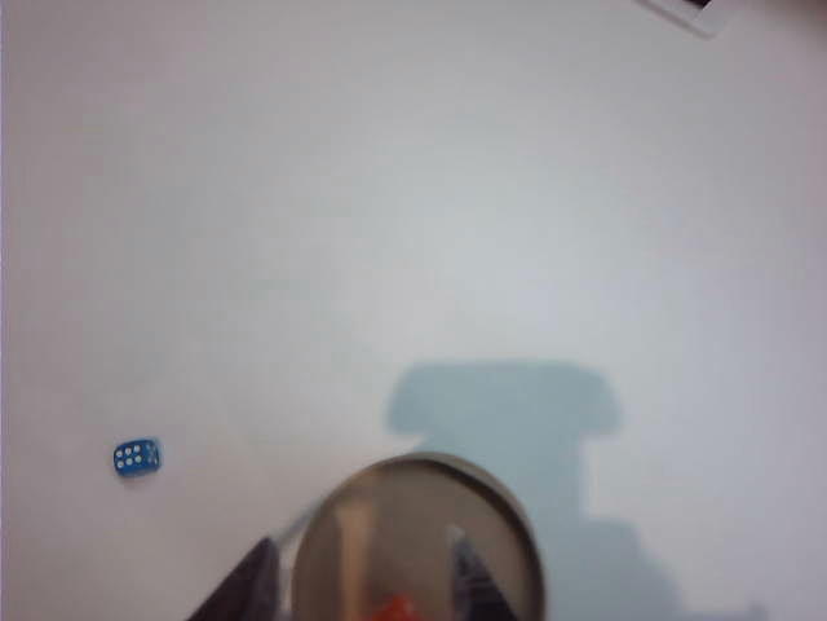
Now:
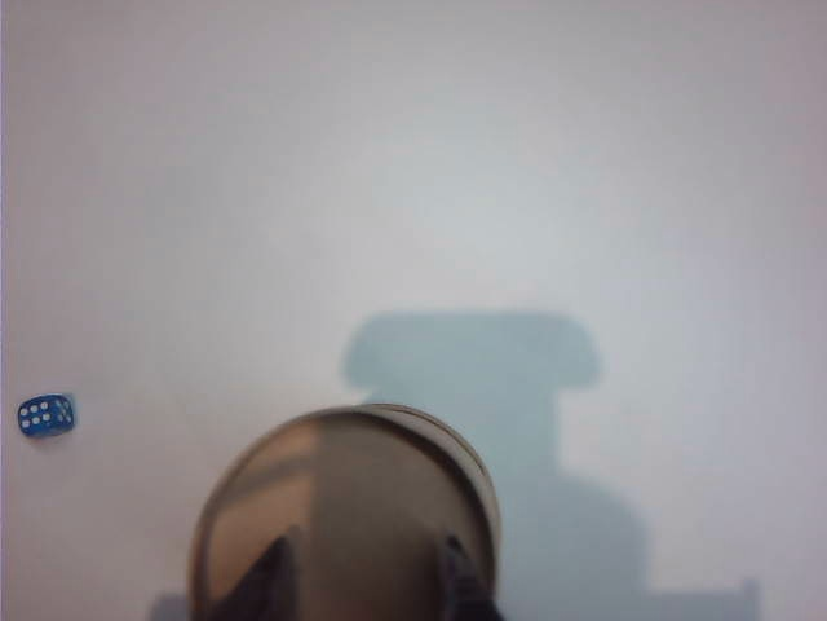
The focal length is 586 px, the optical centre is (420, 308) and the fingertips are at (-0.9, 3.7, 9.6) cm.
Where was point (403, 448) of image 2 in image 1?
[465, 492]
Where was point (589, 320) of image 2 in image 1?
[609, 374]
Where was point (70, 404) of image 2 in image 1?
[157, 447]
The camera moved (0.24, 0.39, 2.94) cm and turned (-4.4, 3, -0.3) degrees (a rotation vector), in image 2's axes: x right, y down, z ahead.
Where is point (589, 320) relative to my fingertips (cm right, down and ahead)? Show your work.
Match in image 1: (609, 374)
Lens distortion: small
With the camera's turn undone = (609, 374) rotated by (4.4, -3, 0.3) degrees = (574, 329)
Shift in x = 574 − 589 = -15 px
Pixels from centre = 574 − 420 = 154 px
Depth = (focal length × move right − pixels from centre × move ahead) / shift = (586 × 0.24 − 154 × 2.94) / (-15) = (140.64 − 452.76) / (-15) = -312.12 / (-15) = 20.8 cm
Right of the camera = (x − centre x) × depth / focal length = (589 − 420) × 20.8 / 586 = 6.0 cm
Down from the camera = (y − centre y) × depth / focal length = (320 − 308) × 20.8 / 586 = 0.4 cm
From the fingertips = (right, down, depth) − fingertips = (6.0, 0.4, 20.8) − (-0.9, 3.7, 9.6) = (6.9, -3.3, 11.2) cm
Between the fingers? no
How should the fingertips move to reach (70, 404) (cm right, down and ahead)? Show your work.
Match in image 1: (157, 447)
Lens distortion: small
With the camera's turn undone = (157, 447) rotated by (4.4, -3, 0.3) degrees = (123, 402)
Shift in x = 123 − 70 = 53 px
Pixels from centre = 123 − 420 = -297 px
Depth = (focal length × move right − pixels from centre × move ahead) / shift = (586 × 0.24 − (-297) × 2.94) / 53 = (140.64 − (-873.18)) / 53 = 1013.82 / 53 = 19.1 cm
Right of the camera = (x − centre x) × depth / focal length = (70 − 420) × 19.1 / 586 = -11.4 cm
Down from the camera = (y − centre y) × depth / focal length = (404 − 308) × 19.1 / 586 = 3.1 cm
From the fingertips = (right, down, depth) − fingertips = (-11.4, 3.1, 19.1) − (-0.9, 3.7, 9.6) = (-10.5, -0.6, 9.5) cm
Between the fingers? no
